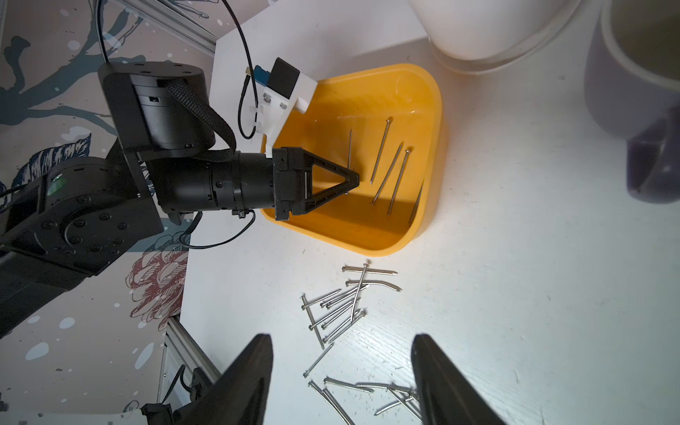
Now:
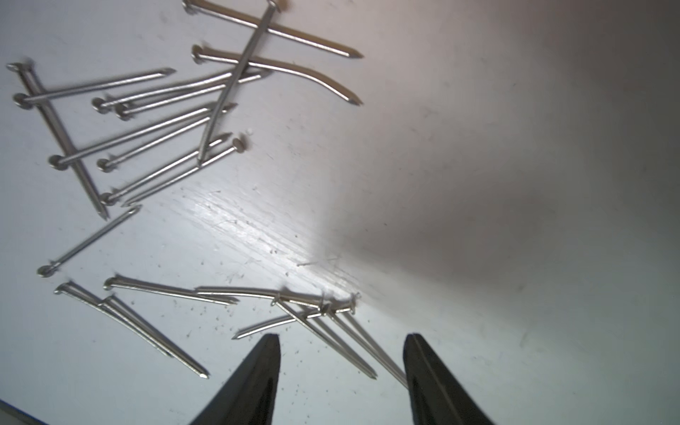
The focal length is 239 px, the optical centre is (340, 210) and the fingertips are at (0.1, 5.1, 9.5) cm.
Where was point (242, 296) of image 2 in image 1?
[375, 388]
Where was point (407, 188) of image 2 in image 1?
[431, 323]
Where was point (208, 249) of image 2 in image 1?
[358, 361]
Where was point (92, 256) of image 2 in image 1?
[319, 367]
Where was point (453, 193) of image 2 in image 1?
[453, 324]
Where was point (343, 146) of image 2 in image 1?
[399, 308]
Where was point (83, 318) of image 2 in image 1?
[315, 400]
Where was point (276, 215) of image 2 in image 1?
[381, 342]
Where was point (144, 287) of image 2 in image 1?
[337, 383]
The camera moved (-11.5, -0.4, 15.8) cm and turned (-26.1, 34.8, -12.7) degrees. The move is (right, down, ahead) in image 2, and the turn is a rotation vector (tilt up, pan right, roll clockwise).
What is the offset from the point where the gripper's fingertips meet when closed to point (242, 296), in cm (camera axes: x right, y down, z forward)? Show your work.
In image 1: (375, 388)
Lens distortion: small, but non-square pixels can throw off triangulation
Depth: about 13.4 cm
Right of the camera: about -5.5 cm
Down from the camera: about 4.5 cm
From the fingertips = (right, down, depth) - fingertips = (-5.5, 4.5, 13.4) - (0.1, 5.1, 9.5) = (-5.6, -0.6, 3.9) cm
Between the fingers? no
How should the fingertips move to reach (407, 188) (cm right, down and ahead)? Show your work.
In image 1: (431, 323)
Lens distortion: small
With the camera's turn undone = (431, 323) rotated by (26.1, -34.8, 12.7) degrees = (265, 203)
Shift in x = 265 - 407 = -142 px
Pixels from centre = 265 - 340 = -75 px
Depth = (focal length * move right - pixels from centre * move ahead) / shift = (239 * (-11.5) - (-75) * 15.8) / (-142) = (-2748.5 - (-1185)) / (-142) = -1563.5 / (-142) = 11.0 cm
Right of the camera = (x - centre x) * depth / focal length = (407 - 340) * 11.0 / 239 = 3.1 cm
Down from the camera = (y - centre y) * depth / focal length = (188 - 210) * 11.0 / 239 = -1.0 cm
From the fingertips = (right, down, depth) - fingertips = (3.1, -1.0, 11.0) - (0.1, 5.1, 9.5) = (3.0, -6.1, 1.5) cm
Between the fingers? no
